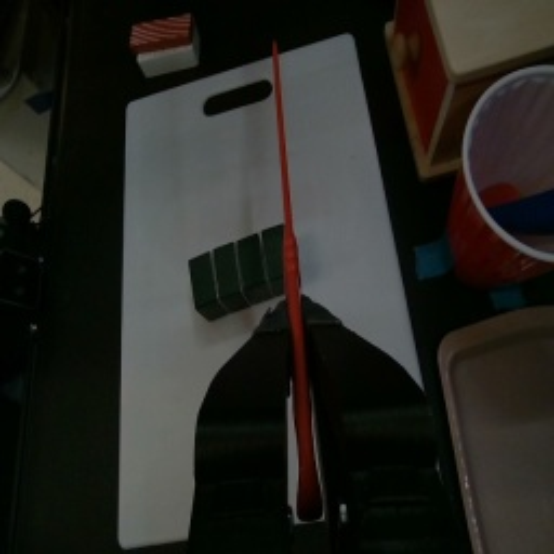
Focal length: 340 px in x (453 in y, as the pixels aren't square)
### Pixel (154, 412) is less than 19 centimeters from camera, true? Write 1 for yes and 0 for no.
0

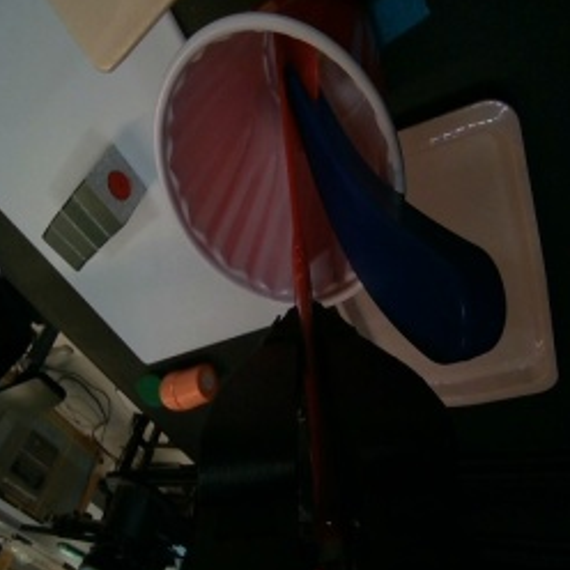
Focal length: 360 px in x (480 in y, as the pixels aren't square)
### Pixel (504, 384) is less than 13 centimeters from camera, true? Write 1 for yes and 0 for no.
0

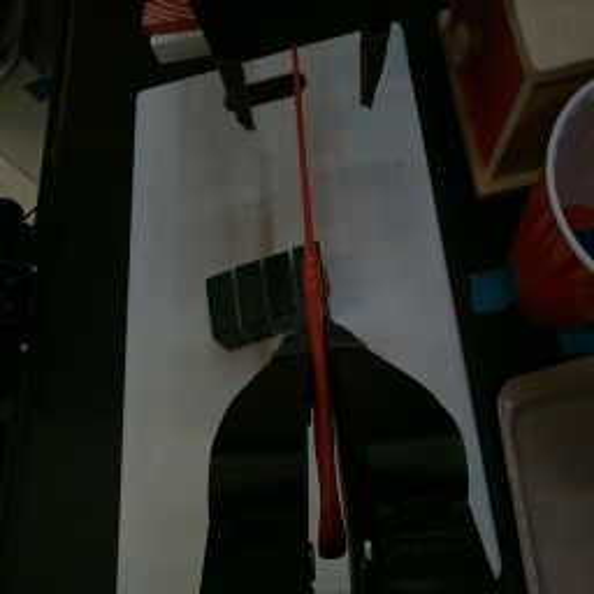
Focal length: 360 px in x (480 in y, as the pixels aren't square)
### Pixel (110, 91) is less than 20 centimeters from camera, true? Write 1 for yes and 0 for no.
0

